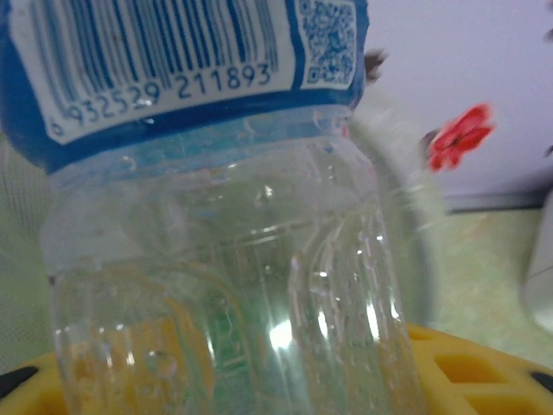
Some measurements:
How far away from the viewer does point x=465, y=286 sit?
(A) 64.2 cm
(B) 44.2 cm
B
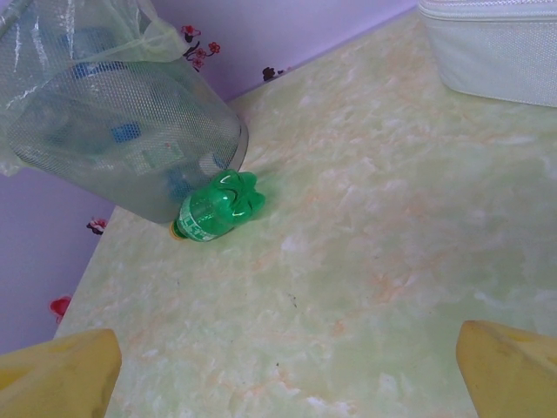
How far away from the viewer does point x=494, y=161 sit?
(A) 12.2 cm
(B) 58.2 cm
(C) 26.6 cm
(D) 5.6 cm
C
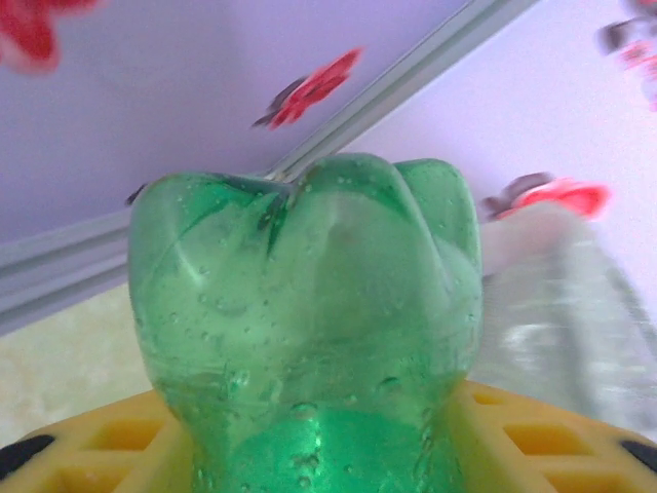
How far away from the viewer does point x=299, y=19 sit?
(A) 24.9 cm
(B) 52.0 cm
A
